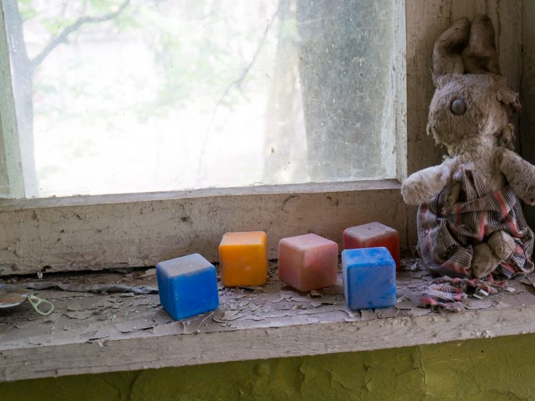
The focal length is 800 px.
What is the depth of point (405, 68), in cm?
74.2
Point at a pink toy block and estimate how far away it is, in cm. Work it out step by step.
Position in the image: (308, 262)
Edge pixels: (279, 256), (337, 267)
Size in the image = √((337 - 279)² + (267 - 256)²) = 59 px
True size ≈ 5.0 cm
Distance from the camera = focal length × true size / size in the image = 800 × 5.0 / 59 = 67.8 cm
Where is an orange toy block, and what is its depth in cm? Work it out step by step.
Position in the image: (243, 258)
Edge pixels: (241, 285), (245, 232)
Size in the image = √((245 - 241)² + (285 - 232)²) = 53 px
True size ≈ 4.6 cm
Distance from the camera = focal length × true size / size in the image = 800 × 4.6 / 53 = 69.4 cm
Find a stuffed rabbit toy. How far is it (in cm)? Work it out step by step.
Position in the image: (474, 165)
Edge pixels: (467, 19), (478, 277)
Size in the image = √((478 - 467)² + (277 - 19)²) = 258 px
True size ≈ 22.0 cm
Distance from the camera = focal length × true size / size in the image = 800 × 22.0 / 258 = 68.2 cm
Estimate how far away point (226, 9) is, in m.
0.74
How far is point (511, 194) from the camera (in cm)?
67.5
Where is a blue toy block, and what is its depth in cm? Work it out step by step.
Position in the image: (186, 286)
Edge pixels: (171, 259), (202, 312)
Size in the image = √((202 - 171)² + (312 - 259)²) = 61 px
True size ≈ 4.9 cm
Distance from the camera = focal length × true size / size in the image = 800 × 4.9 / 61 = 64.3 cm
